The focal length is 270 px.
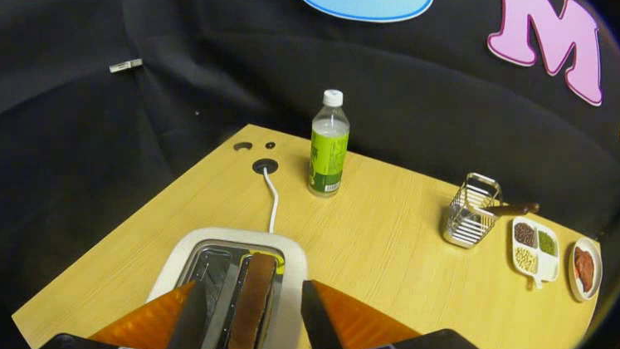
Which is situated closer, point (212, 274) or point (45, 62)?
point (212, 274)

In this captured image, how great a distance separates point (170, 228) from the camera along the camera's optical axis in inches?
16.70

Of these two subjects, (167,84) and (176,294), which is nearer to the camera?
(176,294)

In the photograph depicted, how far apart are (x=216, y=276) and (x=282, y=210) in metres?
0.293

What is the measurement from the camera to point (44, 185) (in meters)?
0.491

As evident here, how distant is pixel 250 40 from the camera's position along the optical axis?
23.57 inches

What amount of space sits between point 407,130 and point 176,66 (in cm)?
68.2

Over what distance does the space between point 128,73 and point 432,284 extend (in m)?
0.993

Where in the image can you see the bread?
[251,321]

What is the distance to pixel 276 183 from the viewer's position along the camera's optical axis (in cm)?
55.1

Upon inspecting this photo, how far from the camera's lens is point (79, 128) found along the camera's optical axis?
566mm

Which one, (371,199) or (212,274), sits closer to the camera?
(212,274)

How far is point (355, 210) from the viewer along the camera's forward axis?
498mm

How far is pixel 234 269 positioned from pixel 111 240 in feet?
1.121

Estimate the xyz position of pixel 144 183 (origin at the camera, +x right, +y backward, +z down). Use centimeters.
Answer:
(-58.5, -84.4, 3.4)

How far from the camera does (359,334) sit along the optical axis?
3.53 inches

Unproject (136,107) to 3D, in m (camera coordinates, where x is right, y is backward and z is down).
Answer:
(-0.555, -0.734, -0.260)

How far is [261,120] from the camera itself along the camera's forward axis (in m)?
0.759
